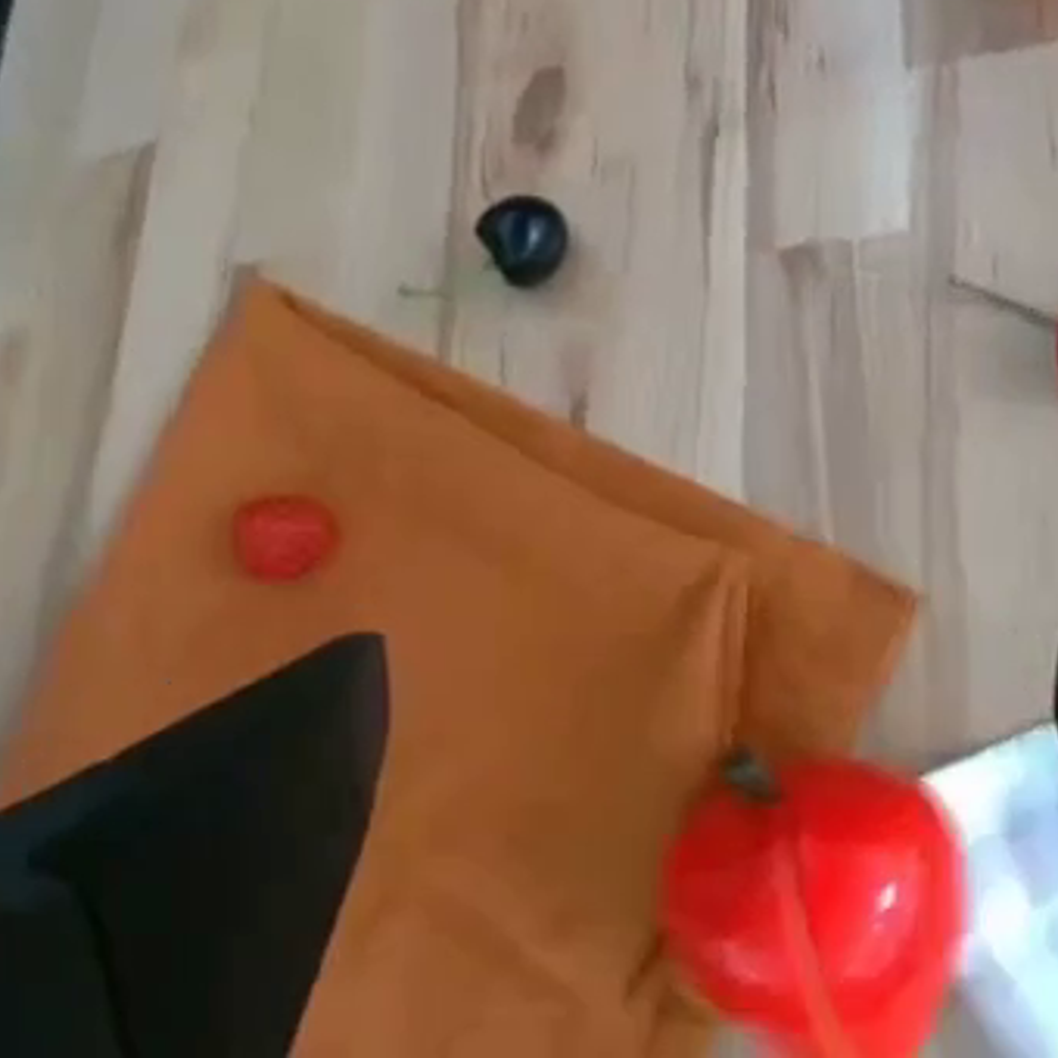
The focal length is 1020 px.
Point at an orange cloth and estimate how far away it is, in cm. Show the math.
Position in the image: (623, 627)
Opposite edges: (336, 928), (583, 433)
Size in pixels = sqrt((583 - 336)^2 + (928 - 433)^2) = 553 px
Actual size: about 14.3 cm
Depth = focal length * actual size / size in pixels = 1020 * 14.3 / 553 = 26.4 cm
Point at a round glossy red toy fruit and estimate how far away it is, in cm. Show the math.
Position in the image: (816, 869)
Opposite edges: (665, 898), (963, 916)
Size in pixels = sqrt((963 - 665)^2 + (916 - 898)^2) = 299 px
Actual size: about 5.6 cm
Depth = focal length * actual size / size in pixels = 1020 * 5.6 / 299 = 19.1 cm
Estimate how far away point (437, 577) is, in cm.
27.1
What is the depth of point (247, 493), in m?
0.304
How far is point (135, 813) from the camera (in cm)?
6.6
